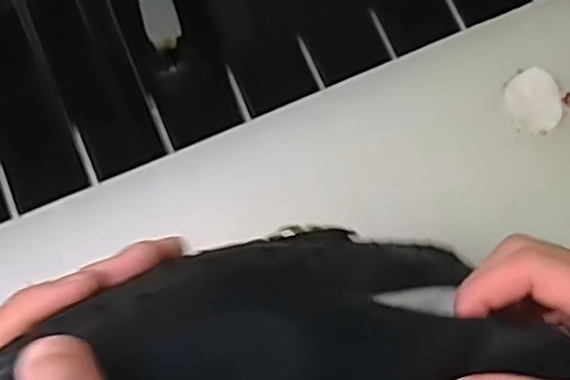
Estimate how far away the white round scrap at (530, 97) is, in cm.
47.7
